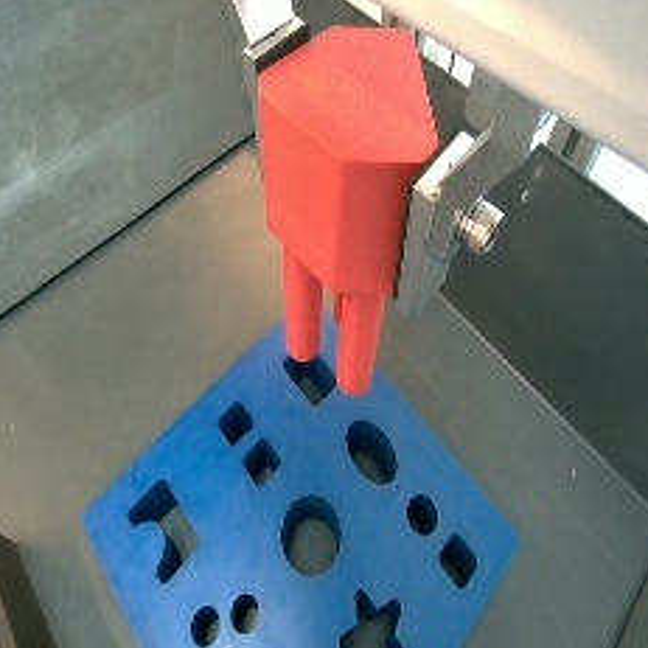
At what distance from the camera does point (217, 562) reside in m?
0.301

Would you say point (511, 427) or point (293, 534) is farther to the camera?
point (511, 427)

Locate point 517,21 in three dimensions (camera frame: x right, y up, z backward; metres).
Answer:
(0.030, 0.035, -0.066)

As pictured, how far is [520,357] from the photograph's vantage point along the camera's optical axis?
0.414 meters

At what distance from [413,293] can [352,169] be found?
3.4 cm

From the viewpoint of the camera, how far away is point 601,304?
1.090 ft

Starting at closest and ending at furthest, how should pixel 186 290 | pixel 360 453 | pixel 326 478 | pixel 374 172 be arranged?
1. pixel 374 172
2. pixel 326 478
3. pixel 360 453
4. pixel 186 290

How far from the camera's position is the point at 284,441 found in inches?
13.31

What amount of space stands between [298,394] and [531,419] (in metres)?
0.220

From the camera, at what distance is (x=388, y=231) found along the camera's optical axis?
122mm

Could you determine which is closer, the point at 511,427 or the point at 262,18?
the point at 262,18

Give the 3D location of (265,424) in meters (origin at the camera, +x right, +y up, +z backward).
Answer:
(-0.046, -0.059, -0.344)

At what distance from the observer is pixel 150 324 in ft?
1.432

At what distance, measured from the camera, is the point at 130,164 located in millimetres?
482

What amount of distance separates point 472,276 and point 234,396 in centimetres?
23.6

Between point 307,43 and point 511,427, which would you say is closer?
point 307,43

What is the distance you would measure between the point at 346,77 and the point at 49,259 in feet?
1.425

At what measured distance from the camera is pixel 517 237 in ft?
1.178

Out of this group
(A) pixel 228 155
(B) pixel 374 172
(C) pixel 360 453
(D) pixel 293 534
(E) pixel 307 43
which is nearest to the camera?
(B) pixel 374 172

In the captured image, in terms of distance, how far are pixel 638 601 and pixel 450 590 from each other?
162mm

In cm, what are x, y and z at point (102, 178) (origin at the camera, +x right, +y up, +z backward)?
(-24.0, 11.9, -46.8)

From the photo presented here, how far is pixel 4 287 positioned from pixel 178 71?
0.832 feet

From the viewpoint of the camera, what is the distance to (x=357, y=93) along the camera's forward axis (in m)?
0.123
